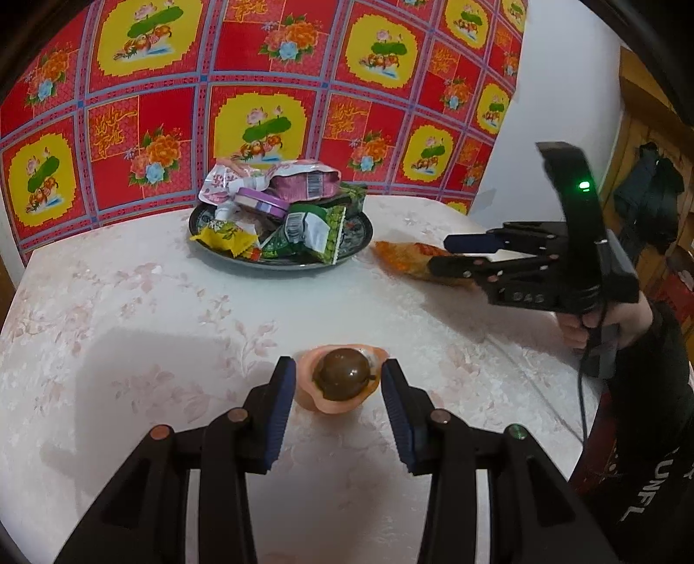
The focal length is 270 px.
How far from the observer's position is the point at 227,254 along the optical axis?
6.96 inches

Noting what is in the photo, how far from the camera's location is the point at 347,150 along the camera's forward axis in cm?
33.8

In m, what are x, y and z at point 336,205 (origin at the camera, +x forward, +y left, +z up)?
(0.227, -0.001, 0.079)

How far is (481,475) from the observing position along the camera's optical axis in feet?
0.361

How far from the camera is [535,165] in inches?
22.98

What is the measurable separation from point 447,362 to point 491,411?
0.156ft

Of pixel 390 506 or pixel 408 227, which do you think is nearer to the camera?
pixel 390 506

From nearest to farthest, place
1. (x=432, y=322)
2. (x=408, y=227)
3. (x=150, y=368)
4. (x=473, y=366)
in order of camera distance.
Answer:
(x=150, y=368), (x=473, y=366), (x=432, y=322), (x=408, y=227)

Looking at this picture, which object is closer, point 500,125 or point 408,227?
point 408,227

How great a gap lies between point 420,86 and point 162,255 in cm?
41.2

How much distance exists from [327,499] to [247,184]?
24.7 centimetres

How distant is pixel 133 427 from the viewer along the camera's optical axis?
93 millimetres

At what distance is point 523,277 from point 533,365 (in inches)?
3.62

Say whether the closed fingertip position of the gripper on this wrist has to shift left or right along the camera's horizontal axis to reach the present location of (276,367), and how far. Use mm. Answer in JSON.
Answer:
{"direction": "left", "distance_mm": 25}

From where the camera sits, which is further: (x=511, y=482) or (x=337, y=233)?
(x=337, y=233)

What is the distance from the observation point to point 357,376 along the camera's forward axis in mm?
119

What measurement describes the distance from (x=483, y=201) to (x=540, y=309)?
574mm

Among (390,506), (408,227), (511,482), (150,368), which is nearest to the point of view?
(511,482)

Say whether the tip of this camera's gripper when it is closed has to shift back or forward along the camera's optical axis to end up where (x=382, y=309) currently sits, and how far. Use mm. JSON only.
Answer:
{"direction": "forward", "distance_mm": 65}

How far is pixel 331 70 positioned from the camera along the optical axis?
24.2 cm

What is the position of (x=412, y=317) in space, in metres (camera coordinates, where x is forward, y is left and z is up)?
(0.195, -0.058, -0.017)

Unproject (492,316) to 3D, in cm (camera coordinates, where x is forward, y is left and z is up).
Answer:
(21.5, -14.4, -2.0)

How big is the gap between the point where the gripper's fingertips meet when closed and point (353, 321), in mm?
55

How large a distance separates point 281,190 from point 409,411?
0.198 meters

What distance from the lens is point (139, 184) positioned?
0.227 meters

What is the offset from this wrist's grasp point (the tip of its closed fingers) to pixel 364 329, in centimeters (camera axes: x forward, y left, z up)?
(4.7, -1.9, 1.2)

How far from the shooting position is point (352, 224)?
0.839ft
